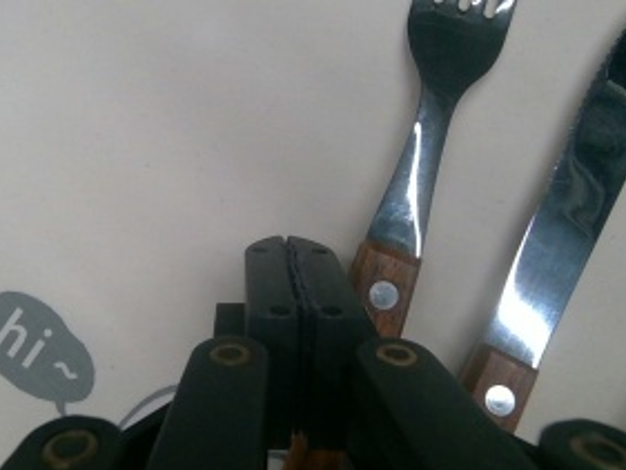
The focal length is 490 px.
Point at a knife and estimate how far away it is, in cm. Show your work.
Position in the image: (620, 105)
Endpoints: (546, 190), (608, 217)
Apparent span = sqrt((608 - 546)^2 + (217 - 190)^2) = 68 px
Real span ≈ 1.5 cm
Depth = focal length * real span / apparent span = 490 * 1.5 / 68 = 10.8 cm
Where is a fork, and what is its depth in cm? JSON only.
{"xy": [455, 36], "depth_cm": 11.6}
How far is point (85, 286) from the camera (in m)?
0.11
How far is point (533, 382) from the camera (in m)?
0.10
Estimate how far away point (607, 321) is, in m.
0.11
